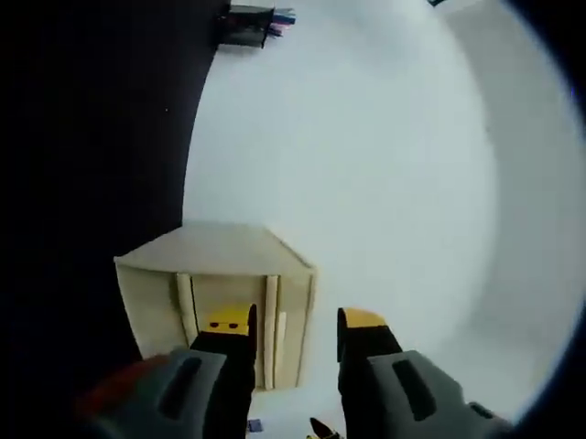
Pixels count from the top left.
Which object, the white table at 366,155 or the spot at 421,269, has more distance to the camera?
The spot at 421,269
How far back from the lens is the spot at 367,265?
16.8 inches
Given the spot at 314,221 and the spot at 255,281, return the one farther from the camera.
The spot at 314,221
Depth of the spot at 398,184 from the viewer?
17.3 inches
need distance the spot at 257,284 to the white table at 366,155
15.0 inches
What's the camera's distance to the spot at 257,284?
4.7 inches
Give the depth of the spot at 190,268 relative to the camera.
4.4 inches
